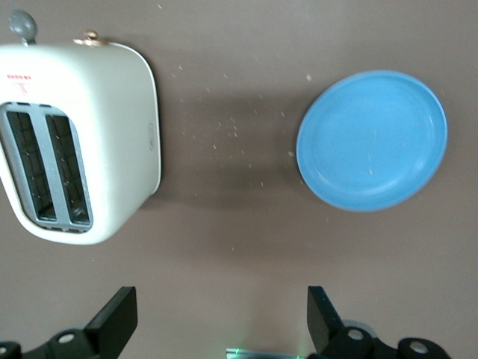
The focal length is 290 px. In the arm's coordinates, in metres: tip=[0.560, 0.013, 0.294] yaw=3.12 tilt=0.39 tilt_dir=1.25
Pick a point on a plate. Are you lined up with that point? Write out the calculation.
Plate: at (372, 136)
Going straight down, the gripper lands at: (258, 134)
Offset right in the picture ≈ 0.163 m
Offset up in the picture ≈ 0.002 m
Picture right, in the arm's axes = (cos(yaw), sin(yaw)) = (cos(3.12), sin(3.12)) = (-1.000, 0.022)
Picture up, in the arm's axes = (-sin(yaw), cos(yaw)) = (-0.022, -1.000)
Move = offset right * picture right + offset up * picture up = 0.163 * (-1.000, 0.022) + 0.002 * (-0.022, -1.000) = (-0.163, 0.002) m
Target = tip + move = (0.560, 0.013) + (-0.163, 0.002) = (0.397, 0.015) m
Distance to move = sqrt((-0.163)^2 + 0.002^2) = 0.163 m
Lined up (within 0.02 m)? 0.163 >= 0.02, so no
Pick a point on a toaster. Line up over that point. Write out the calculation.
Toaster: at (80, 151)
Going straight down, the gripper lands at: (258, 134)
Offset right in the picture ≈ -0.173 m
Offset up in the picture ≈ 0.029 m, ignoring height (the point only appears below the landing spot because of the viewpoint)
Picture right, in the arm's axes = (cos(yaw), sin(yaw)) = (cos(3.12), sin(3.12)) = (-1.000, 0.022)
Picture up, in the arm's axes = (-sin(yaw), cos(yaw)) = (-0.022, -1.000)
Move = offset right * picture right + offset up * picture up = -0.173 * (-1.000, 0.022) + 0.029 * (-0.022, -1.000) = (0.172, -0.033) m
Target = tip + move = (0.560, 0.013) + (0.172, -0.033) = (0.732, -0.020) m
Distance to move = sqrt(0.172^2 + (-0.033)^2) = 0.175 m
Lined up already (within 0.02 m)? 0.175 >= 0.02, so no
